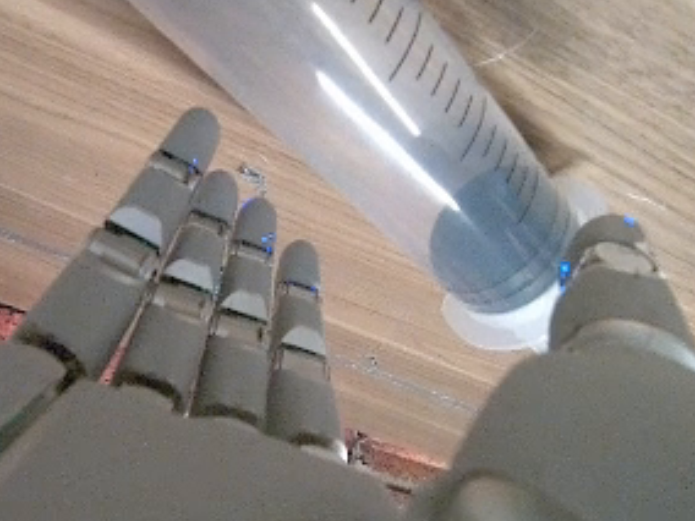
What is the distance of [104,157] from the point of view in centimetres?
27.1

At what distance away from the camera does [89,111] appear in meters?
0.238

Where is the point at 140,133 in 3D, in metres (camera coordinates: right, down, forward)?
(-0.097, -0.055, 0.246)

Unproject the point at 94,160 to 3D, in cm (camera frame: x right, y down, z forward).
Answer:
(-13.4, -4.9, 27.3)

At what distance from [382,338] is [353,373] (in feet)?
0.354

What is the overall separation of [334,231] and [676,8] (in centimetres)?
16.8

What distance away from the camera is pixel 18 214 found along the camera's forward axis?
1.172 ft

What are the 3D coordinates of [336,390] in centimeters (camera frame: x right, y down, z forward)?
(-1.4, 12.6, 56.5)

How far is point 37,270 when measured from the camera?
45.4 centimetres

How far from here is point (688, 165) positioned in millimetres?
199

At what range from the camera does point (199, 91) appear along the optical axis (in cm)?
21.3

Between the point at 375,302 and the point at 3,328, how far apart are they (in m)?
0.503

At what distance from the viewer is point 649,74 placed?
6.75 inches

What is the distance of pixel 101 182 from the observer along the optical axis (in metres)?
0.292

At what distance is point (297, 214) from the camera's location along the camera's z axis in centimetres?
28.1
